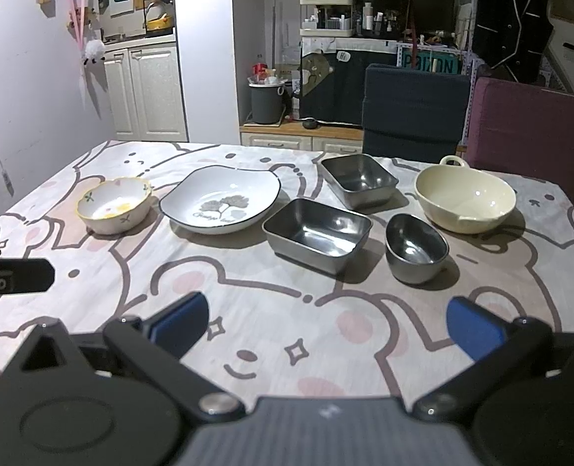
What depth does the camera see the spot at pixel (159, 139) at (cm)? 268.0 cm.
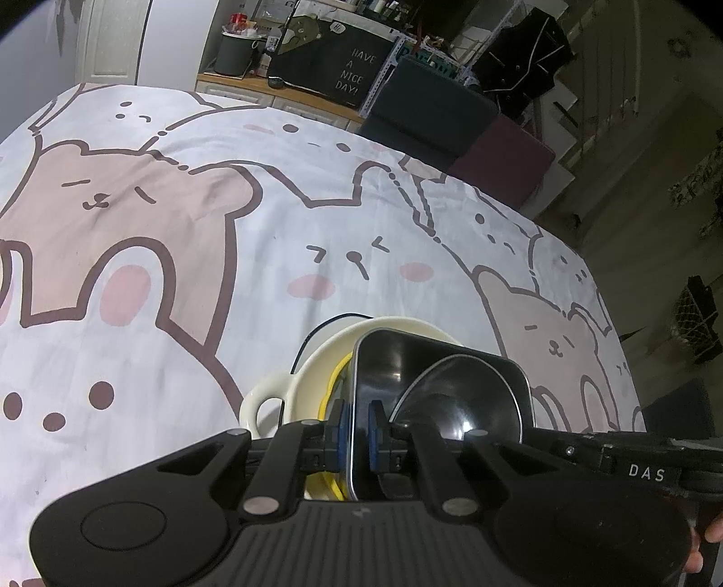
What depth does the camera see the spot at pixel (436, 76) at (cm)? 84.2 cm.
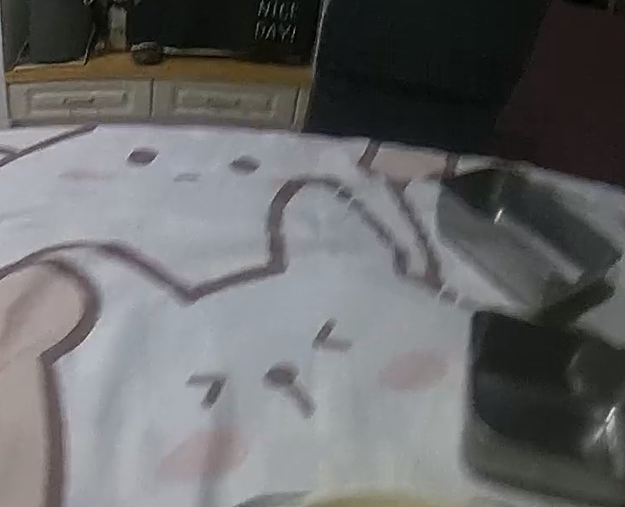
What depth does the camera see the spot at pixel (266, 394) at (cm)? 34.5 cm.
